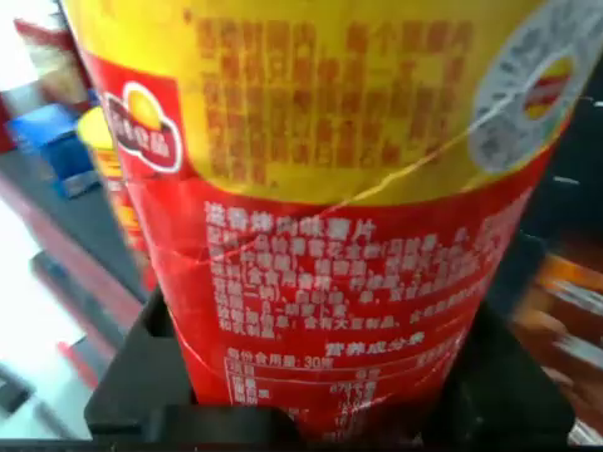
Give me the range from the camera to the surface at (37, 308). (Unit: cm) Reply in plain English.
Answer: In this image, the depth of the surface at (37, 308) is roughly 143.4 cm.
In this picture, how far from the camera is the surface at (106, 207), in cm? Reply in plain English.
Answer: The surface at (106, 207) has a depth from the camera of 57.7 cm.
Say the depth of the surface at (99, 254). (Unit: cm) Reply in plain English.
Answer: The camera sees the surface at (99, 254) at a depth of 51.5 cm.
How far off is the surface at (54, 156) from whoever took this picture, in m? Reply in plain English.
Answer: From the lens, the surface at (54, 156) is about 0.545 m away.
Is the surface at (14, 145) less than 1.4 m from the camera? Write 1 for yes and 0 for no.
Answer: 1
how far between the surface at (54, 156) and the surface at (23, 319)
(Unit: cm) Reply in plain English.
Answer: A string stretched from the surface at (54, 156) to the surface at (23, 319) would measure 116.1 cm.
